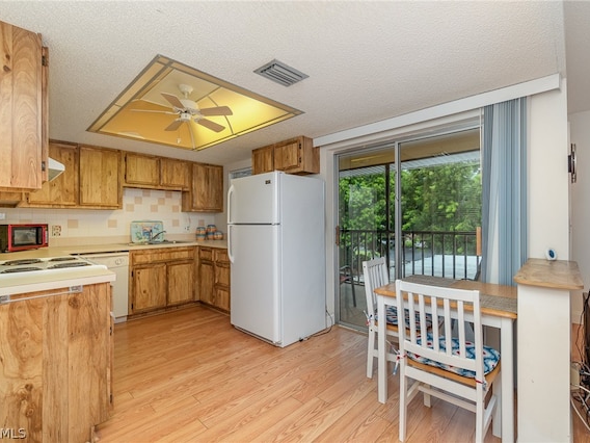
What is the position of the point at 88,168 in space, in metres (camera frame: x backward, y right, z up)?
(-3.50, -2.54, 0.64)

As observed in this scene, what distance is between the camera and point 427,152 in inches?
112

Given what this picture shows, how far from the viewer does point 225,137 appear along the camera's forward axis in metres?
3.32

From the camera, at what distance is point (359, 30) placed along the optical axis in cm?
147

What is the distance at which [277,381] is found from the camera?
2277mm

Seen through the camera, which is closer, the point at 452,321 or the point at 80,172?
the point at 452,321

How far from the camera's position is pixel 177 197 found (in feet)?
15.2

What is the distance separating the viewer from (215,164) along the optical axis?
474 cm

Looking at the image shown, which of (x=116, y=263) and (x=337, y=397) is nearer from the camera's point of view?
(x=337, y=397)

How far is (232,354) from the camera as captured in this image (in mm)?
2724

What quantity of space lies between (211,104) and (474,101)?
230 cm

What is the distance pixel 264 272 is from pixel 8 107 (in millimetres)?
2204

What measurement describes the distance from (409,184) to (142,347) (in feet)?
10.1

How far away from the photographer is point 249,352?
2.77 metres

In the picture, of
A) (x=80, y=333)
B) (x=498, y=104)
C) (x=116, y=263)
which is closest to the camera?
(x=80, y=333)

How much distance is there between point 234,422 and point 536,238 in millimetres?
2387

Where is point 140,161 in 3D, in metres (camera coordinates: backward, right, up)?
(-3.90, -2.11, 0.81)

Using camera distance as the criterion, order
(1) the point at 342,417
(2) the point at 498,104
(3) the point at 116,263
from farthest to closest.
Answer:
(3) the point at 116,263, (2) the point at 498,104, (1) the point at 342,417

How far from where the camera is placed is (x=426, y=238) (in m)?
2.86

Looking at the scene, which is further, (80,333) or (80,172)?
(80,172)

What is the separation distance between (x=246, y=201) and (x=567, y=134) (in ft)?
8.68

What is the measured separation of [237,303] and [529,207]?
9.12ft

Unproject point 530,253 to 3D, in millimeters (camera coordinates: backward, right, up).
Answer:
(-2147, 1676, -227)
